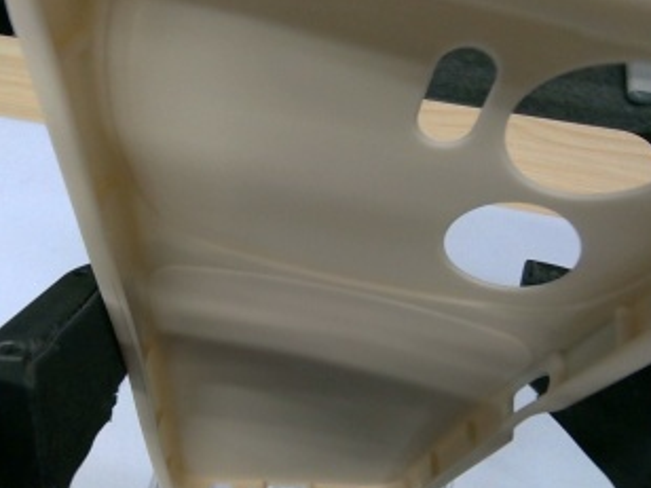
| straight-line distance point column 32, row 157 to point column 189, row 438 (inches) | 10.0 |
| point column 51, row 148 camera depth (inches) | 11.5 |
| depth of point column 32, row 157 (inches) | 11.4 |
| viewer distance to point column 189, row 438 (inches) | 4.9 |
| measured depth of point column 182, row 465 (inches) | 5.6 |
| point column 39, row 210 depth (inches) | 10.7 |
